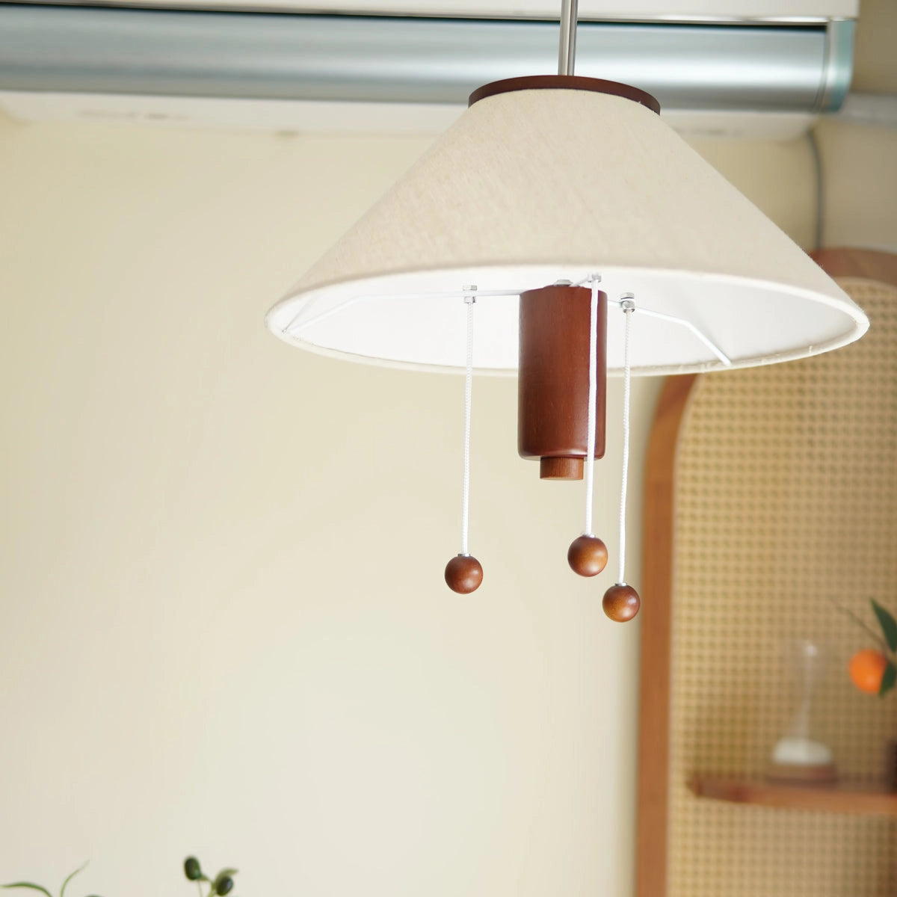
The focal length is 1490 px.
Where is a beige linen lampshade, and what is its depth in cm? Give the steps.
Location: (566, 229)
Endpoints: (333, 247), (862, 314)
Span in pixels = √((862 - 333)² + (314 - 247)²) = 533 px
Physical span ≈ 32.5 cm
Depth = focal length × physical span / span in pixels = 1490 × 32.5 / 533 = 90.9 cm
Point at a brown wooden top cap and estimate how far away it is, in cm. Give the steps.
Location: (564, 85)
Endpoints: (478, 87), (659, 103)
Span in pixels = √((659 - 478)² + (103 - 87)²) = 182 px
Physical span ≈ 11.8 cm
Depth = focal length × physical span / span in pixels = 1490 × 11.8 / 182 = 96.6 cm
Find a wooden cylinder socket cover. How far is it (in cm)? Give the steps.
Location: (559, 378)
Endpoints: (559, 479), (560, 285)
Span in pixels = √((560 - 559)² + (479 - 285)²) = 194 px
Physical span ≈ 13.5 cm
Depth = focal length × physical span / span in pixels = 1490 × 13.5 / 194 = 103.7 cm
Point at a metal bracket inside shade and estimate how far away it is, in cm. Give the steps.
Location: (480, 294)
Endpoints: (300, 312), (709, 337)
Span in pixels = √((709 - 300)² + (337 - 312)²) = 410 px
Physical span ≈ 30.0 cm
Depth = focal length × physical span / span in pixels = 1490 × 30.0 / 410 = 109.0 cm
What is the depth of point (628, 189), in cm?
87.8
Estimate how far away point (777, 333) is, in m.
1.12
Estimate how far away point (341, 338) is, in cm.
116.5
